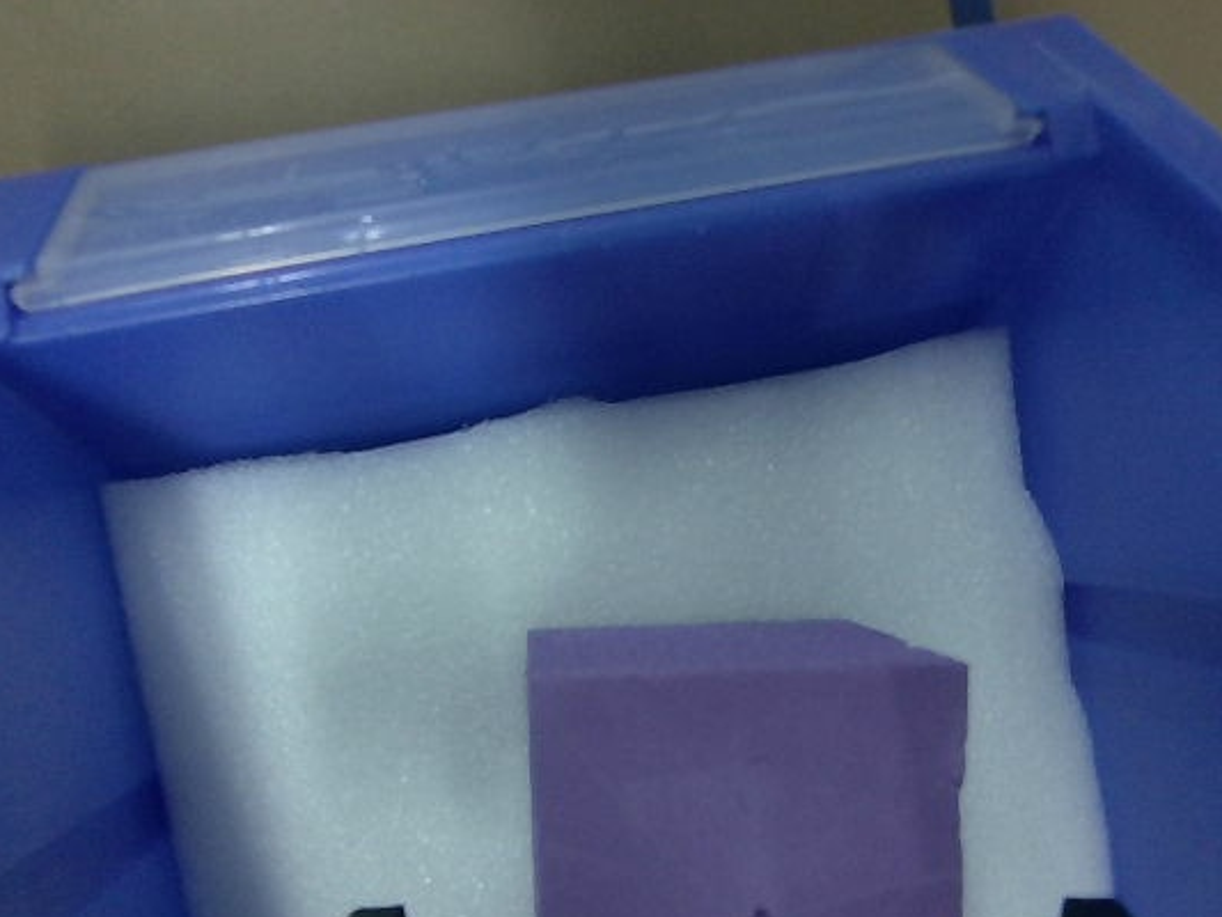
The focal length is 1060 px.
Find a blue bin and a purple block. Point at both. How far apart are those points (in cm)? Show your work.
Blue bin: at (1184, 310), depth ≈ 15.5 cm
Purple block: at (746, 785), depth ≈ 13.7 cm
Offset across the image ≈ 9.3 cm
Depth offset = 15.5 - 13.7 = 1.8 cm
Straight-line distance = √(offset across the image² + depth offset²) = √(9.3² + 1.8²) = 9.5 cm
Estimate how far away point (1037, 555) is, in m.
0.20
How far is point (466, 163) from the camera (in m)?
0.17
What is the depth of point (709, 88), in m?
0.18
